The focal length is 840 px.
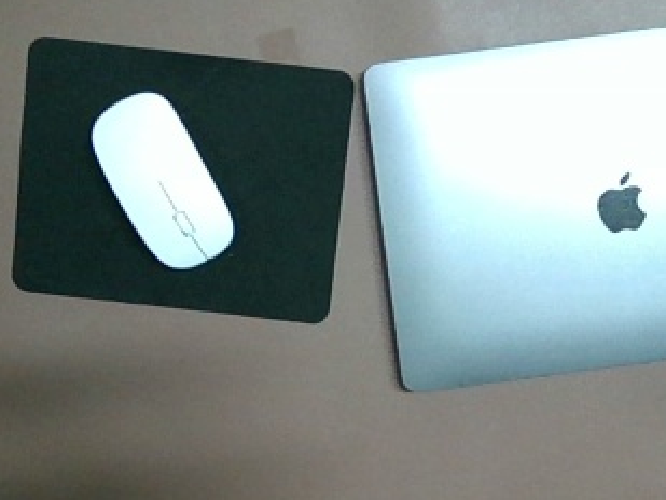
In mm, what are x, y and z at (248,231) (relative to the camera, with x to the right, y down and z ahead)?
(-53, -11, 538)

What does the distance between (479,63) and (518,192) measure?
0.084 m

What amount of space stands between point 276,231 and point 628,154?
22.8 cm

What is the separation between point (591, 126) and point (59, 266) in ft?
1.149

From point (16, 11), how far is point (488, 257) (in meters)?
0.334

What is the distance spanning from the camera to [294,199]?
537mm

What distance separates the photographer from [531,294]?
533 millimetres

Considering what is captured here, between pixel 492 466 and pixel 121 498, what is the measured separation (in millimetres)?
247

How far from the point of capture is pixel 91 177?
0.535 meters

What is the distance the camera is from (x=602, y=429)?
54.5 cm

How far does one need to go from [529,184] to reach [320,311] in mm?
156

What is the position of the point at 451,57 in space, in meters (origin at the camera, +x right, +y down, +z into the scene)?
(0.074, -0.120, 0.526)

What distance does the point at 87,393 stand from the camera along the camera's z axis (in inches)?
21.47

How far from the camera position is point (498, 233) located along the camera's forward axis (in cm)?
53.1

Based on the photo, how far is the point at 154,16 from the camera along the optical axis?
1.738 ft

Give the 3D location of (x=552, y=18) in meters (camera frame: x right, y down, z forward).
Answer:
(0.139, -0.146, 0.529)

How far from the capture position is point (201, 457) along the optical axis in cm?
54.8

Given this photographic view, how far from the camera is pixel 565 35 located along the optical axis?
1.737 feet
